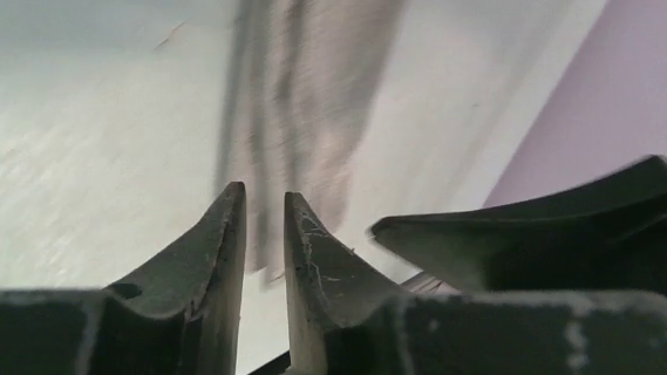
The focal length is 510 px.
The approach depth from the fingertips to the cloth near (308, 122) is about 67 mm.
Relative to my fingers, the cloth is on my right.
